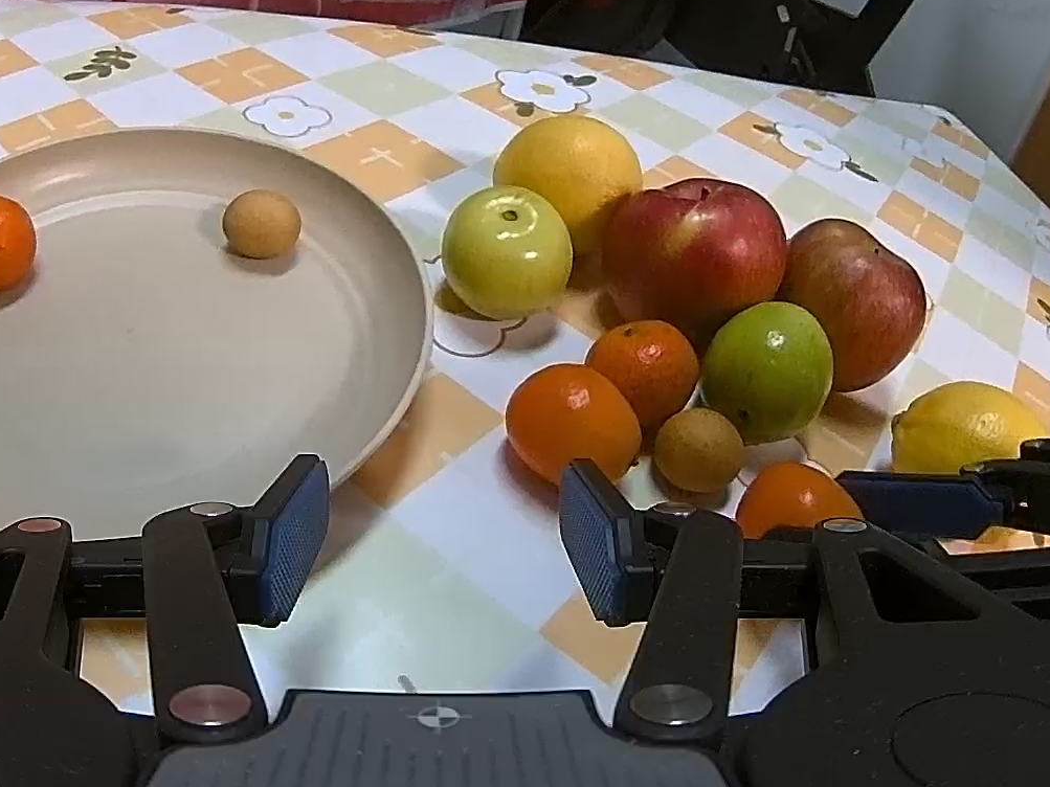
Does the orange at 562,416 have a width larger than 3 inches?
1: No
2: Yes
1
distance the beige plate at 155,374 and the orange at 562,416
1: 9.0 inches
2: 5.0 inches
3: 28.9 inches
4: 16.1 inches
2
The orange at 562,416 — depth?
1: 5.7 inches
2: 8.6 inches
2
